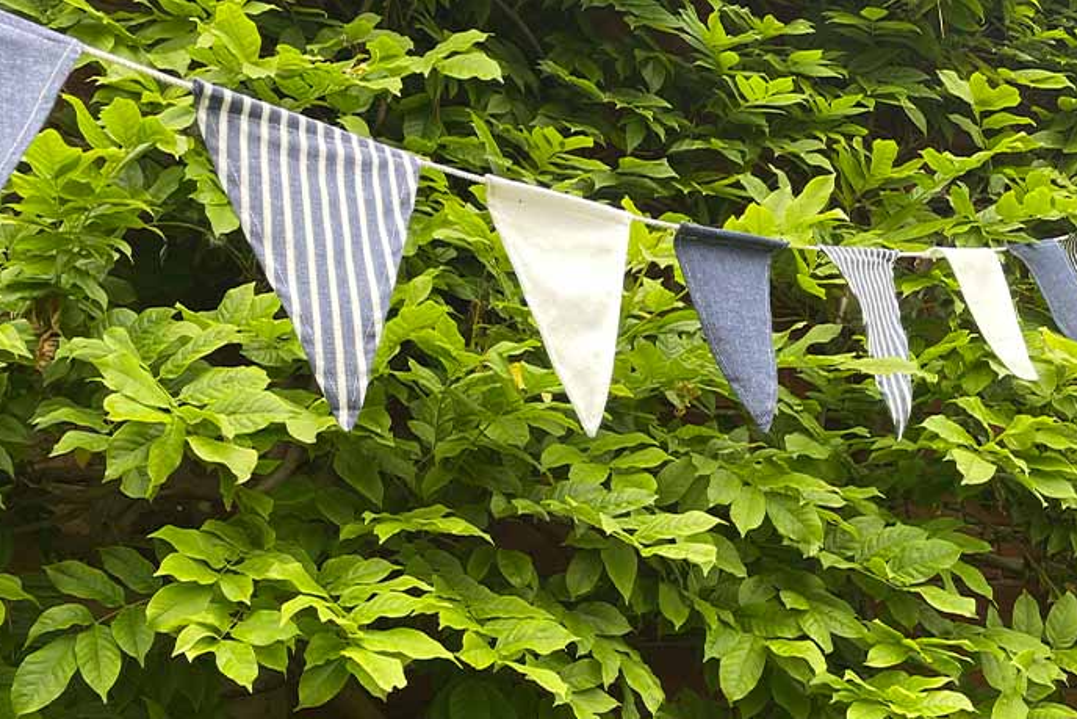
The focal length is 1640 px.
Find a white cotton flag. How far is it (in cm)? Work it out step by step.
Location: (567, 282)
Endpoints: (542, 188), (595, 433)
Apparent span = √((595 − 542)² + (433 − 188)²) = 251 px
Real span ≈ 20.0 cm
Depth = focal length × real span / apparent span = 1640 × 20.0 / 251 = 130.7 cm
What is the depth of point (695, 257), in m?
1.404
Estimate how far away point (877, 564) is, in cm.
157.0
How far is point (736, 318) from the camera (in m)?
1.403
